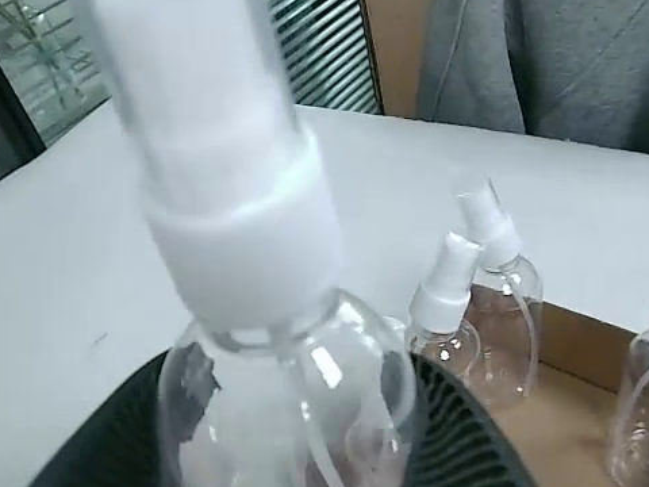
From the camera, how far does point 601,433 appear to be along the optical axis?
1.050 ft

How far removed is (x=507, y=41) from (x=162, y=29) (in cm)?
49.0

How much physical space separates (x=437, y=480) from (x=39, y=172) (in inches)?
25.90

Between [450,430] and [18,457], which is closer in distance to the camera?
[450,430]

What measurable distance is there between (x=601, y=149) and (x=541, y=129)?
0.186ft

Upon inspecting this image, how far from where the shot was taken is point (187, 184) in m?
0.073

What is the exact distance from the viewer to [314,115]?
62.8 cm

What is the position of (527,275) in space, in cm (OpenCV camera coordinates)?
(9.6, 1.5, 29.2)

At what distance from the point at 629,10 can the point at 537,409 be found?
284mm

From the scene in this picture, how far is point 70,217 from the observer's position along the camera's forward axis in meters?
0.577

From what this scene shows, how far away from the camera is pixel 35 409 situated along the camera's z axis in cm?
41.2

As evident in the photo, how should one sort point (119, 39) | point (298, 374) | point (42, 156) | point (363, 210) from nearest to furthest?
point (119, 39)
point (298, 374)
point (363, 210)
point (42, 156)

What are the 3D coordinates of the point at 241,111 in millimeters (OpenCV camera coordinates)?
(-10, -15, 71)

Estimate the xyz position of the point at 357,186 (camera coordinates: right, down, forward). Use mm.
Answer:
(28, -49, 526)

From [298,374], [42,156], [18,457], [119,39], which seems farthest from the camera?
[42,156]

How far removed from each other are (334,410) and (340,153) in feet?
1.594

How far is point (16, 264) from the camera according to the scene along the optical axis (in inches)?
21.14

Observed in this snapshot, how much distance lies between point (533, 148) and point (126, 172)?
15.31 inches

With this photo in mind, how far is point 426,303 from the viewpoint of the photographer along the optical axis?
0.252 meters

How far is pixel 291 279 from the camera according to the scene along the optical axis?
0.083 metres

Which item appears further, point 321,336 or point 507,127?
point 507,127

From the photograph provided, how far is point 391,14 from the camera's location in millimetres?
1012

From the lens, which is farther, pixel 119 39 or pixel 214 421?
pixel 214 421
